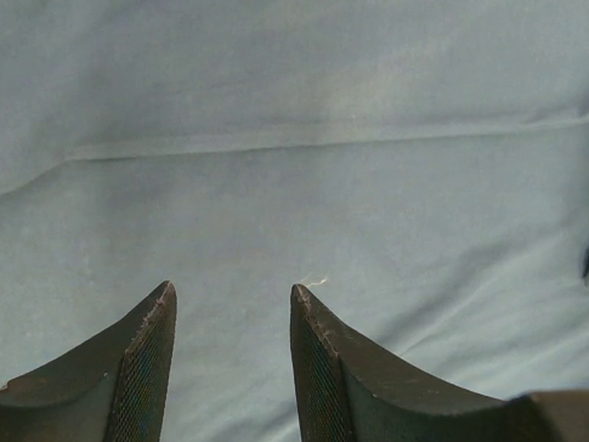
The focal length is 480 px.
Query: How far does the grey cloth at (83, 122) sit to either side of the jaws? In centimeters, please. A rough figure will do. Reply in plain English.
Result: The arm's lateral step to align the jaws with the grey cloth at (83, 122) is 6 cm left.
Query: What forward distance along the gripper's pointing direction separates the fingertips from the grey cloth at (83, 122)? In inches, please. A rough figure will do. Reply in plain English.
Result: Ignoring sideways offset, the grey cloth at (83, 122) is ahead of the fingertips along the gripper's pointing direction by 3 in.
